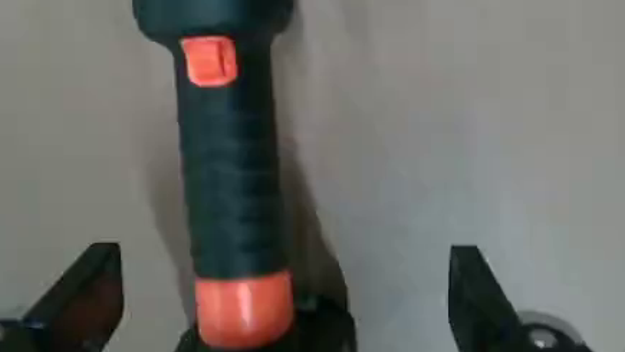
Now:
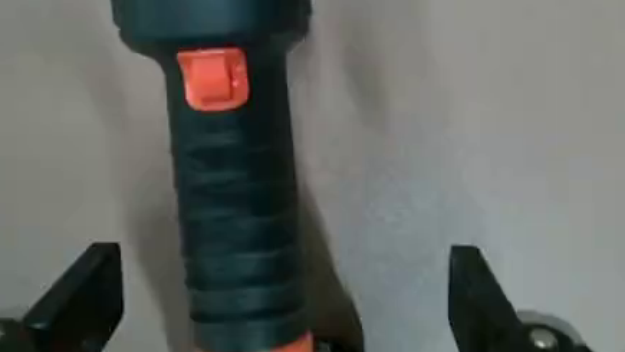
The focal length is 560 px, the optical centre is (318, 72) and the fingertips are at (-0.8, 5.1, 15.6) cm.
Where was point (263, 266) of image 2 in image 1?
[247, 213]
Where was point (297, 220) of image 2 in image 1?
[278, 178]
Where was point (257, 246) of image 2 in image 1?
[243, 197]
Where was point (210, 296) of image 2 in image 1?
[205, 235]
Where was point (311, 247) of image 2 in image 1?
[300, 211]
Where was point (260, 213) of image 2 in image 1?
[245, 168]
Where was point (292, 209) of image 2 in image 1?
[274, 167]
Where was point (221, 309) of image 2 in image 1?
[214, 247]
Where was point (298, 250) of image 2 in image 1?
[280, 205]
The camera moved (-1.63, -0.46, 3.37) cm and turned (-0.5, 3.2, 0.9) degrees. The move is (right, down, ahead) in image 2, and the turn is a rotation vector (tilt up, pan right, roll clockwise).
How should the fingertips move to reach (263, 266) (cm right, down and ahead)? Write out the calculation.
In image 1: (247, 213)
Lens distortion: small
Corrected for the turn = (247, 213) rotated by (0.5, -3.2, -0.9) degrees = (217, 210)
Shift in y = 210 - 266 = -56 px
Pixels from centre = 210 - 72 = 138 px
Depth = (focal length * move down - pixels from centre * move ahead) / shift = (560 * (-0.46) - 138 * 3.37) / (-56) = (-257.6 - 465.06) / (-56) = -722.66 / (-56) = 12.9 cm
Right of the camera = (x - centre x) * depth / focal length = (263 - 318) * 12.9 / 560 = -1.3 cm
Down from the camera = (y - centre y) * depth / focal length = (266 - 72) * 12.9 / 560 = 4.5 cm
Offset = (right, down, depth) - fingertips = (-1.3, 4.5, 12.9) - (-0.8, 5.1, 15.6) = (-0.5, -0.6, -2.7) cm
Between the fingers? maybe
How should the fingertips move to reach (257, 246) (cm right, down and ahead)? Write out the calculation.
In image 1: (243, 197)
Lens distortion: small
Corrected for the turn = (243, 197) rotated by (0.5, -3.2, -0.9) degrees = (213, 194)
Shift in y = 194 - 246 = -52 px
Pixels from centre = 194 - 72 = 122 px
Depth = (focal length * move down - pixels from centre * move ahead) / shift = (560 * (-0.46) - 122 * 3.37) / (-52) = (-257.6 - 411.14) / (-52) = -668.74 / (-52) = 12.9 cm
Right of the camera = (x - centre x) * depth / focal length = (257 - 318) * 12.9 / 560 = -1.4 cm
Down from the camera = (y - centre y) * depth / focal length = (246 - 72) * 12.9 / 560 = 4.0 cm
Offset = (right, down, depth) - fingertips = (-1.4, 4.0, 12.9) - (-0.8, 5.1, 15.6) = (-0.6, -1.1, -2.7) cm
Between the fingers? maybe
